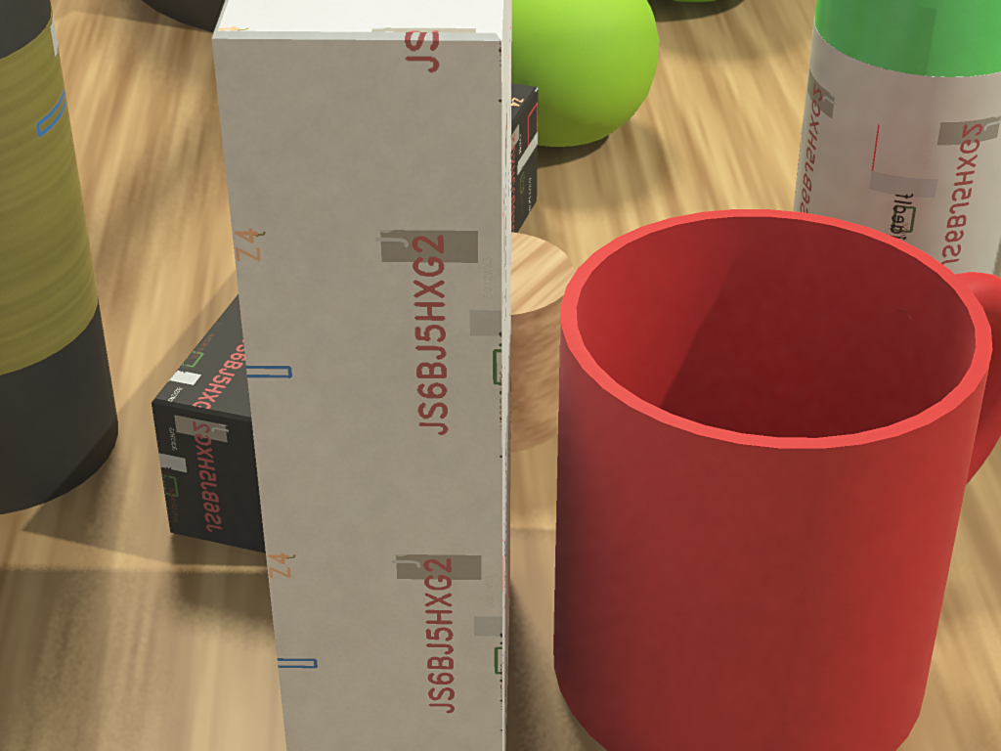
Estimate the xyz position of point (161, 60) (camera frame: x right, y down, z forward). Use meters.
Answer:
(-0.121, -0.113, 0.630)

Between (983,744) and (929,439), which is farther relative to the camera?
(983,744)

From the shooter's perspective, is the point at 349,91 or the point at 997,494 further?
the point at 997,494

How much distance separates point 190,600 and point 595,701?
10.0cm

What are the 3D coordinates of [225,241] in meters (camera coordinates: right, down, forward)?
(-0.083, -0.040, 0.529)

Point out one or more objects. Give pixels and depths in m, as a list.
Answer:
- mug (760, 533): 0.313 m

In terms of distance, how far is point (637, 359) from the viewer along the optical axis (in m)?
0.38

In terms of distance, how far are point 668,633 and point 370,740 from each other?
0.06 m

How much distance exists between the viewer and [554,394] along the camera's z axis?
0.44m

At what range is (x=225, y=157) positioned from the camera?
24.7 centimetres

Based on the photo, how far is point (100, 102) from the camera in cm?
60.3

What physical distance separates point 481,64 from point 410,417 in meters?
0.06

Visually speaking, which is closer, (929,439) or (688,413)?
(929,439)

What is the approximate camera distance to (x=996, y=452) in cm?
44.5

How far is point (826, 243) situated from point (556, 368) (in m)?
0.10

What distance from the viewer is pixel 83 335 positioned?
1.378 ft

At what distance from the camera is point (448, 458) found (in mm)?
277

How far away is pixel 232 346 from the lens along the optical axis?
16.27 inches
